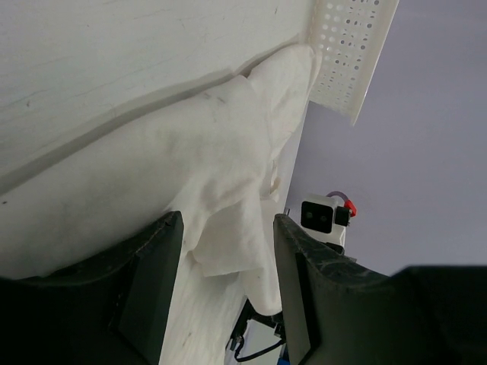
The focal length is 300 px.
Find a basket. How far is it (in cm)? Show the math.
Position in the image: (348, 28)
Edges: (310, 39), (376, 62)
Size in the image = sqrt((376 - 310)^2 + (62 - 39)^2) = 70 px
True size ≈ 8.5 cm
Distance = focal length * true size / size in the image = 300 * 8.5 / 70 = 36.4 cm
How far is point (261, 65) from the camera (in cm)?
20.8
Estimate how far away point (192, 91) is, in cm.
14.4
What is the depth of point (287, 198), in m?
0.831
